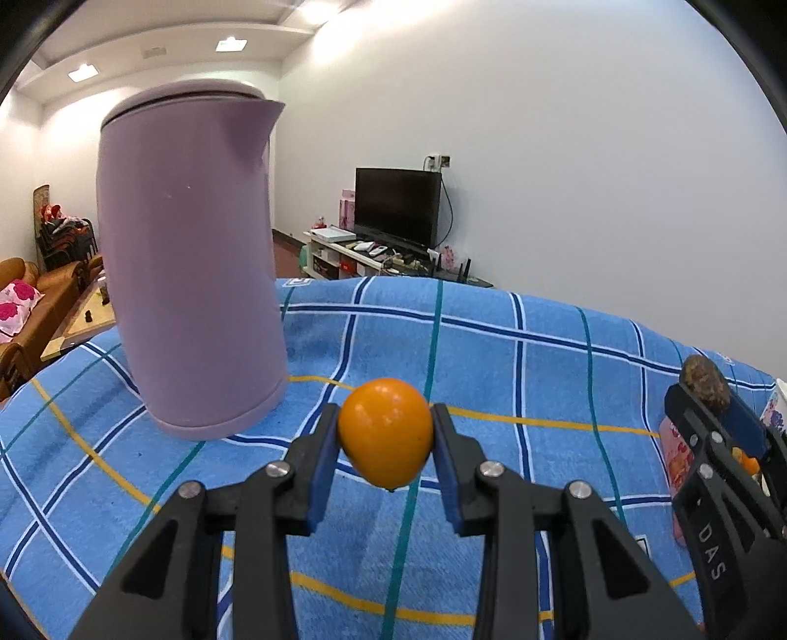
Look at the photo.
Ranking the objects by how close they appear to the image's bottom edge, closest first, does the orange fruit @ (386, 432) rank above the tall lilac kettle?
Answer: yes
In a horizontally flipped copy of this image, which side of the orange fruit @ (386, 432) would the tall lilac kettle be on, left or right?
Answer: right
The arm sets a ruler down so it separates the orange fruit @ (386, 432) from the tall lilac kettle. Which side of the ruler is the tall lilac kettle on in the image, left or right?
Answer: left
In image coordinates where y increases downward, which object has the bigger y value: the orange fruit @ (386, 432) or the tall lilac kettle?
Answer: the orange fruit
